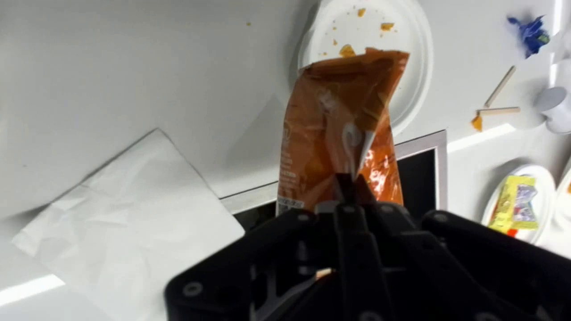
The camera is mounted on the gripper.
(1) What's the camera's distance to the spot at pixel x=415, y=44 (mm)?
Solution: 323
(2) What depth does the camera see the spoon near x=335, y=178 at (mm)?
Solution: Not in frame
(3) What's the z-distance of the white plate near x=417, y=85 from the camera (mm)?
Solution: 330
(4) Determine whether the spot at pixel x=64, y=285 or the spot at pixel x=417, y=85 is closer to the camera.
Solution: spot at pixel x=64, y=285
